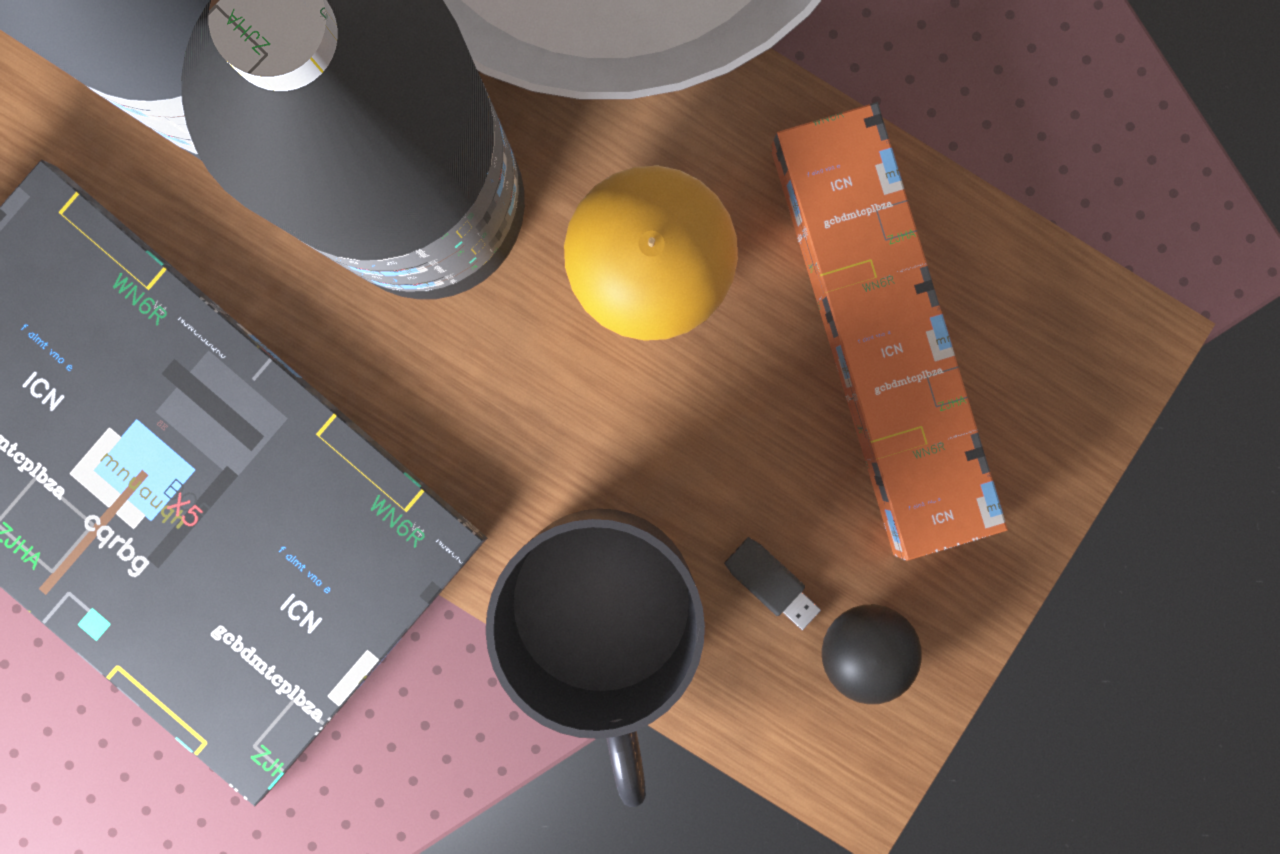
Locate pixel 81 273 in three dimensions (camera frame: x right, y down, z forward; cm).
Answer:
(-24.1, -6.6, 70.6)

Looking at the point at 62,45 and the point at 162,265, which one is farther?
the point at 162,265

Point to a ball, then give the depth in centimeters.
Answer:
(871, 654), 68.2 centimeters

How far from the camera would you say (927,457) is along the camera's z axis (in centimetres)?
68.8

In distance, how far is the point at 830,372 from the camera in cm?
72.6

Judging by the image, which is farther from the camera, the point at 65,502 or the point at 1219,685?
the point at 1219,685

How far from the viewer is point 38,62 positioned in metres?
0.728

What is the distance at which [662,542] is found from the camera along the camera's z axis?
0.620 meters

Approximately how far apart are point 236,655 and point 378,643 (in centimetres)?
6.1

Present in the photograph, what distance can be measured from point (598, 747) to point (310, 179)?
3.108ft

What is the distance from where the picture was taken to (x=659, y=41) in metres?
0.724

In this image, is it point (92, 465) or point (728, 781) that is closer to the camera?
point (92, 465)

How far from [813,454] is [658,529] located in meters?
0.078

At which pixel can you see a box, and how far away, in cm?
(194,497), 70.5 cm

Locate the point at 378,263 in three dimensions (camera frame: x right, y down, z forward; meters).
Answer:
(-0.093, -0.058, 0.582)

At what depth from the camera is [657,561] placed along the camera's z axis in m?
0.721

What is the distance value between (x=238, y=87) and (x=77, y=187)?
0.994 feet

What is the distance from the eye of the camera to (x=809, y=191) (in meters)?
0.690

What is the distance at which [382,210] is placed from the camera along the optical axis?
0.491m
